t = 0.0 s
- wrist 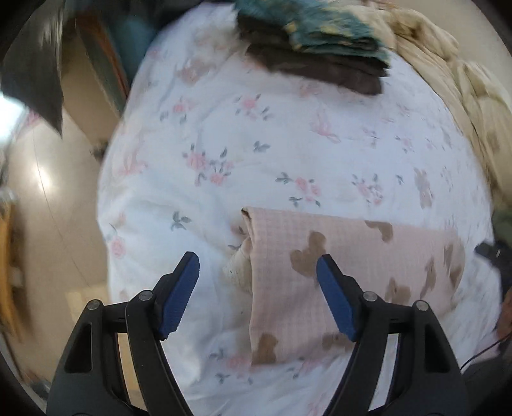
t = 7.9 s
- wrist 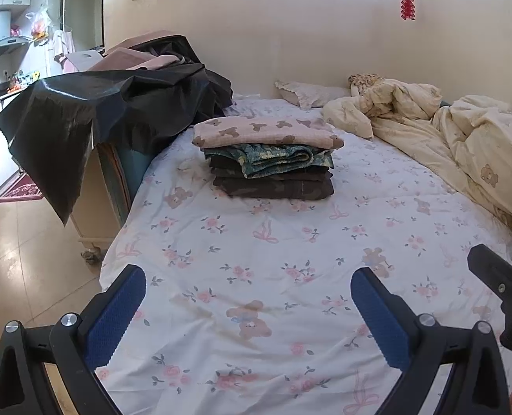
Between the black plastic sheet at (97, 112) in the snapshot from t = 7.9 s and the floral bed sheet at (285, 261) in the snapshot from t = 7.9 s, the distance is 44.9 cm.
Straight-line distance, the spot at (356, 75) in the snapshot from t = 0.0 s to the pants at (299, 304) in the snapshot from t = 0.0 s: 39.1 cm.
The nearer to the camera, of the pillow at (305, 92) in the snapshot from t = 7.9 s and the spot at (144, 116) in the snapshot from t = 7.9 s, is the spot at (144, 116) in the snapshot from t = 7.9 s.
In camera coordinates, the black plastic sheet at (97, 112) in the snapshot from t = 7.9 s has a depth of 36.7 cm.
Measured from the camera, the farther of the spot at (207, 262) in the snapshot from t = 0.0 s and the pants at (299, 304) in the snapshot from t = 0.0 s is the spot at (207, 262) in the snapshot from t = 0.0 s.
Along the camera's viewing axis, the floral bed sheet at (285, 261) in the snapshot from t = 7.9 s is 39.6 cm out.
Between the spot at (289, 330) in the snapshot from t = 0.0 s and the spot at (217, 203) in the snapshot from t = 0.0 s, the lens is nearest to the spot at (289, 330) in the snapshot from t = 0.0 s.
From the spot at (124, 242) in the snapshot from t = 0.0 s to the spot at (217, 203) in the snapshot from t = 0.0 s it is 10.9 cm.
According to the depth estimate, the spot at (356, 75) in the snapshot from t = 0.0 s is 28.0 cm from the camera.
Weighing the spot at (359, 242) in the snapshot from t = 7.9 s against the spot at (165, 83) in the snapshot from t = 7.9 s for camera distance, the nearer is the spot at (359, 242) in the snapshot from t = 7.9 s.
